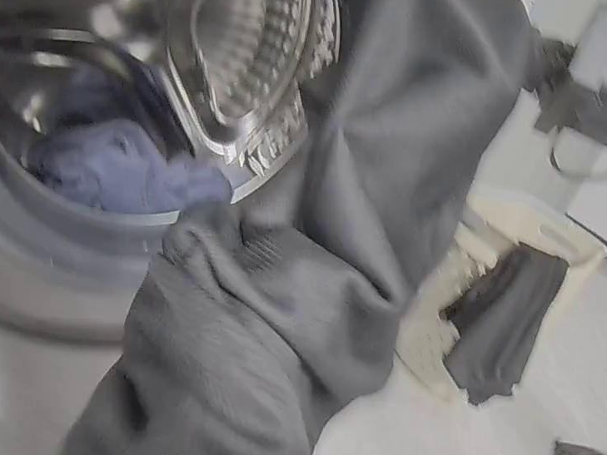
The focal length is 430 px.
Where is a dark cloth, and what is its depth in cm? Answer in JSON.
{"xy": [504, 323], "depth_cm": 62.9}
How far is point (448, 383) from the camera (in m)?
0.763
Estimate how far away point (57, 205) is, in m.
0.310
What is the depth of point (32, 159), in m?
0.438
